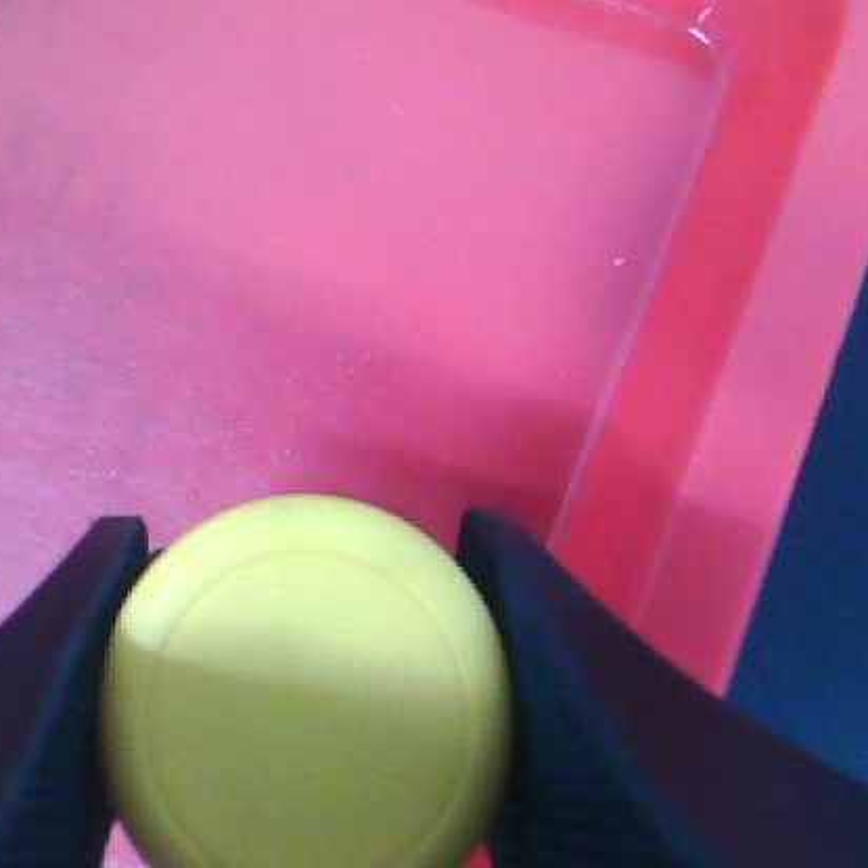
(1) How much farther forward along the gripper's axis is the red tray seen at <166, 193> than the fingertips?
Solution: 10.1 cm
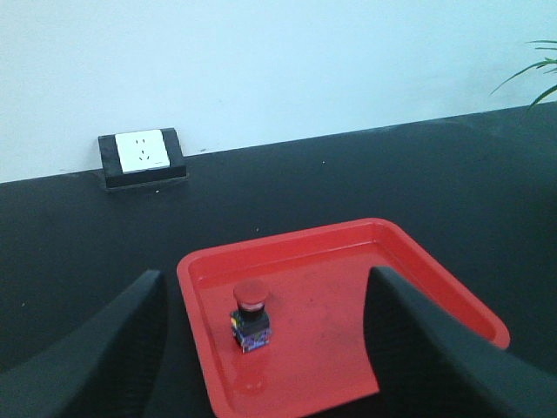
(2) How much farther forward along the gripper's axis is the red tray seen at <312, 369> than the fingertips?
Solution: 25.3 cm
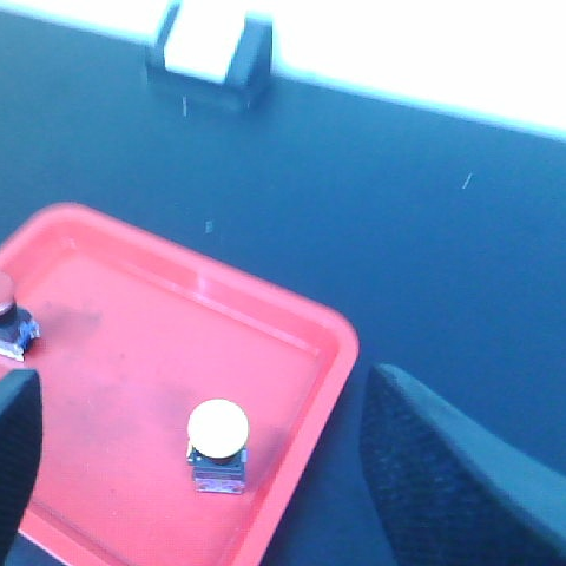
(3) How much farther forward along the gripper's axis is the red tray seen at <153, 329> than the fingertips?
Solution: 36.1 cm
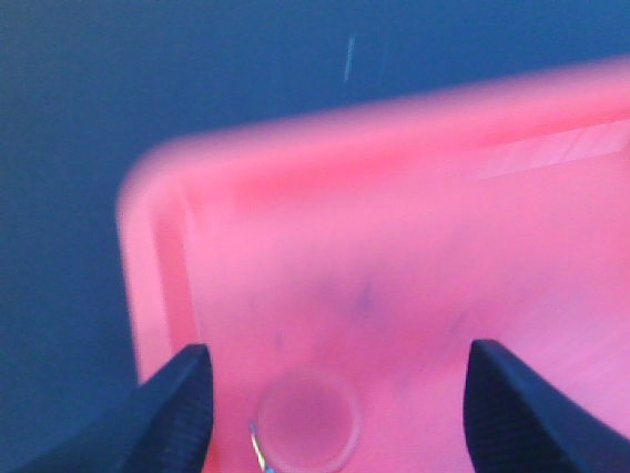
(4) How much farther forward along the gripper's axis is the red tray seen at <338, 250> than the fingertips?
Solution: 18.3 cm
